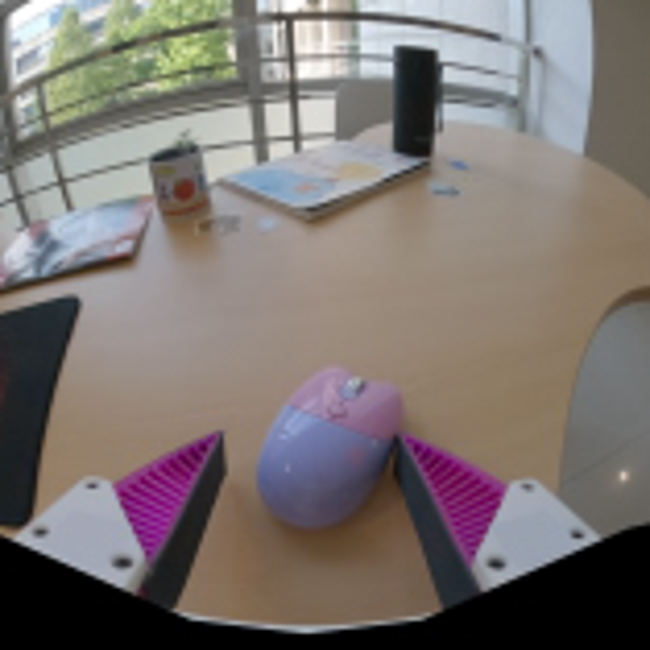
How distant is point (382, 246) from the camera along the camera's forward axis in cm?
37.1

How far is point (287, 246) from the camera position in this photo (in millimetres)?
371

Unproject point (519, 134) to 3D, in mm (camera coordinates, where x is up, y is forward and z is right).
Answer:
(570, 878, 608)

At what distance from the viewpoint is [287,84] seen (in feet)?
4.70

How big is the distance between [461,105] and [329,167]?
166.2 cm

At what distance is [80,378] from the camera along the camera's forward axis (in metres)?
0.24

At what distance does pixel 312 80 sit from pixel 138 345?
166.7 cm

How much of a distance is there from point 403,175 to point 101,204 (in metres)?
0.48

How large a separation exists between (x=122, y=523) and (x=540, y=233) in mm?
498

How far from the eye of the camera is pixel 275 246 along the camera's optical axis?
0.37 meters

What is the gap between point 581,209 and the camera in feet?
1.57

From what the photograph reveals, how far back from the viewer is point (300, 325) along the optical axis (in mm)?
285

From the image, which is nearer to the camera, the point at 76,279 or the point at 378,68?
the point at 76,279

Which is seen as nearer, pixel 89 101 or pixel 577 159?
pixel 577 159

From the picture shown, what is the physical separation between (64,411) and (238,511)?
0.16m

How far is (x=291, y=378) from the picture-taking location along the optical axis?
0.25 m

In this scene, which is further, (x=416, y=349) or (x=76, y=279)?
(x=76, y=279)

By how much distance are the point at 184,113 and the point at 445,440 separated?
71.28 inches

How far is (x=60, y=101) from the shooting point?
46.61 inches

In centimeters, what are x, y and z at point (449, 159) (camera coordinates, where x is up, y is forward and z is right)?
(30.9, 60.7, 23.9)

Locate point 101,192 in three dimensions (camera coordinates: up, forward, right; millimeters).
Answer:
(705, 1590, -1204)

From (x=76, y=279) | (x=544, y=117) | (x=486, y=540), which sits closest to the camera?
(x=486, y=540)

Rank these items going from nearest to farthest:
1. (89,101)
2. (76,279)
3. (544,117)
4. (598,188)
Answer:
(76,279)
(598,188)
(89,101)
(544,117)
